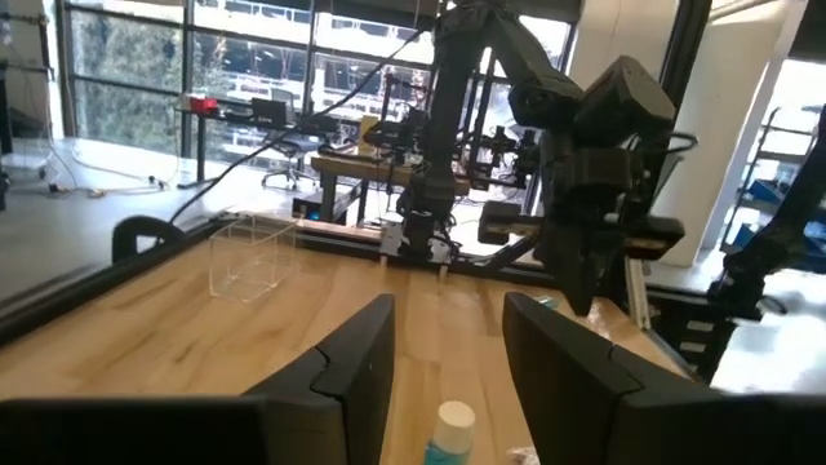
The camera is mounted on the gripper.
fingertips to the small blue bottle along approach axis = 9.2 cm
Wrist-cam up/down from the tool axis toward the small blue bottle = down
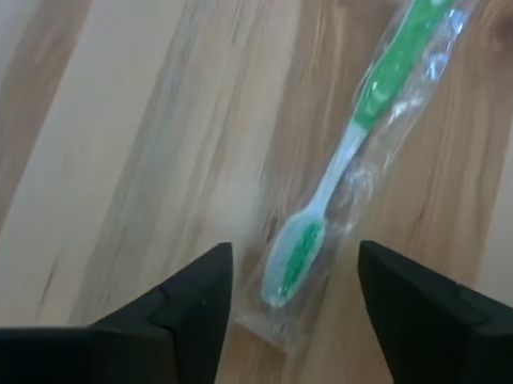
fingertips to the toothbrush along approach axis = 0.7 cm
